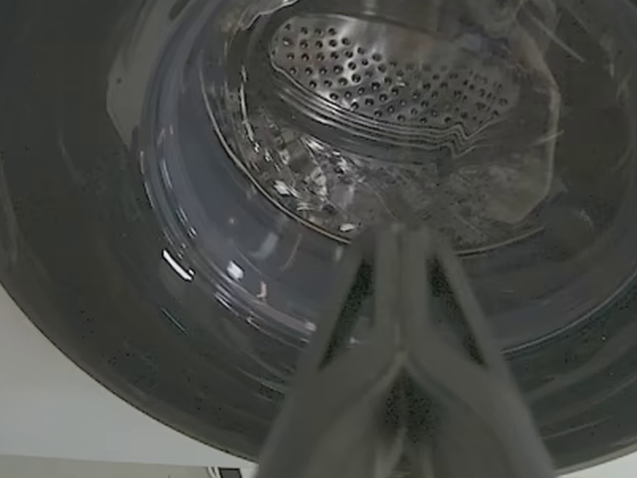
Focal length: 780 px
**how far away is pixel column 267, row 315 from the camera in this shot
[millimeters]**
approximately 535 millimeters

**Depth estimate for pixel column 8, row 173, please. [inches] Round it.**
approximately 18 inches

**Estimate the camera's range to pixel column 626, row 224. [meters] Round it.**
approximately 0.45 meters

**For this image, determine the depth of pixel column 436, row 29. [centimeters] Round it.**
approximately 41 centimeters

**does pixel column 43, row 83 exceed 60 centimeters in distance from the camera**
no

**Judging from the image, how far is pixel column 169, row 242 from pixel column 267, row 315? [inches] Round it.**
approximately 3 inches

